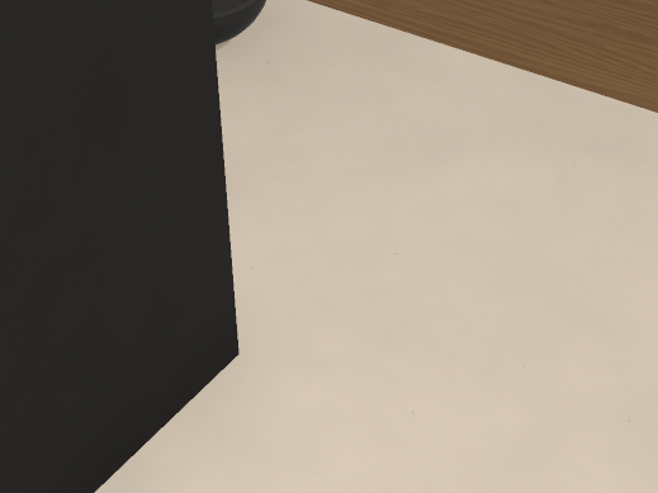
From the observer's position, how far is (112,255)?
38.4 cm

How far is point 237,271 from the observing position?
0.515 m

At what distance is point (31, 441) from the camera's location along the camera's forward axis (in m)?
0.390

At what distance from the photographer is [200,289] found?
43.7 cm

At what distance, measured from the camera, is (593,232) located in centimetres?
53.3

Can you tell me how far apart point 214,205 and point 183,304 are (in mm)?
38

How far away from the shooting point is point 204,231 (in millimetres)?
423

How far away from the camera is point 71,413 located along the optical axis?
40.2 centimetres

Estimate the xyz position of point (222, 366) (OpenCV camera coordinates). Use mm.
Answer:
(-41, 46, 475)

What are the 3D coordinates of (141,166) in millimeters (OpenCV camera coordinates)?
(-57, -24, 378)

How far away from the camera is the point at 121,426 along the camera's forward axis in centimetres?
43.1

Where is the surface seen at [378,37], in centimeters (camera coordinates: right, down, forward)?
(2.6, -11.0, 64.3)

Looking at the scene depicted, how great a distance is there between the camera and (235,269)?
51.6 cm

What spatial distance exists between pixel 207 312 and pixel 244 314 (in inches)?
1.99
